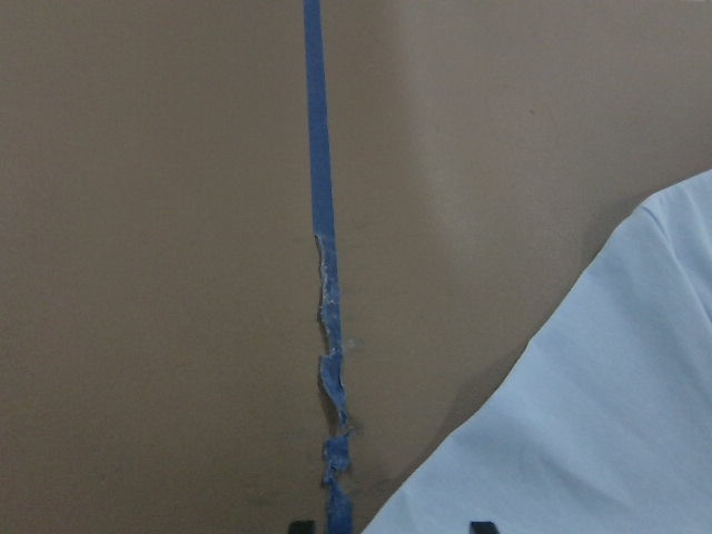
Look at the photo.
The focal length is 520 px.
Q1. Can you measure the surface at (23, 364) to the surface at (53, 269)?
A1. 41 mm

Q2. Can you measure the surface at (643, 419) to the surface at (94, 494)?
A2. 209 mm

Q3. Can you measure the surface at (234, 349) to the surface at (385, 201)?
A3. 100 mm

